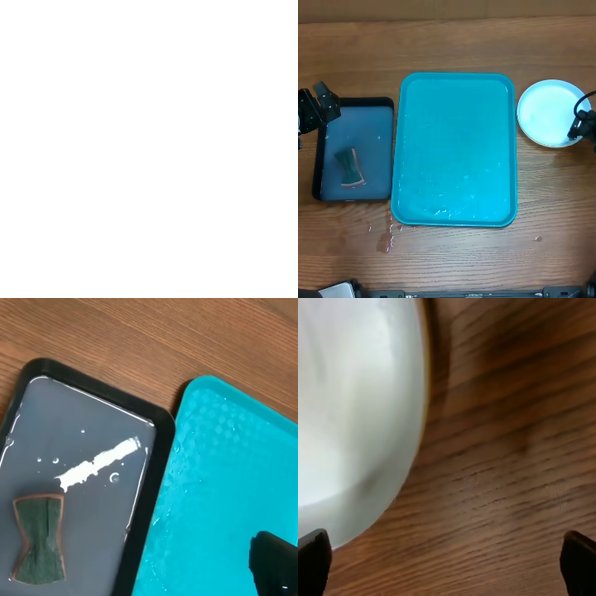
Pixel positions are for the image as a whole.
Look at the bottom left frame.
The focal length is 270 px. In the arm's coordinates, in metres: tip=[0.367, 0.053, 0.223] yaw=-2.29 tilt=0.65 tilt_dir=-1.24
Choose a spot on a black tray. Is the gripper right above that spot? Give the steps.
Black tray: pixel (122, 567)
Going straight down, the gripper lands at: (52, 496)
Offset right in the picture ≈ 0.086 m
Offset up in the picture ≈ -0.087 m
Picture right, in the arm's axes = (cos(yaw), sin(yaw)) = (cos(-2.29), sin(-2.29)) = (-0.659, -0.752)
Picture up, in the arm's axes = (-sin(yaw), cos(yaw)) = (0.752, -0.659)
Move = offset right × picture right + offset up × picture up = 0.086 × (-0.659, -0.752) + (-0.087) × (0.752, -0.659) = (-0.122, -0.007) m
Goal = tip + move = (0.367, 0.053) + (-0.122, -0.007) = (0.245, 0.046) m
Length of the move = √((-0.122)² + (-0.007)²) = 0.122 m
Lined up (within 0.02 m)? 0.122 ≥ 0.02, so no
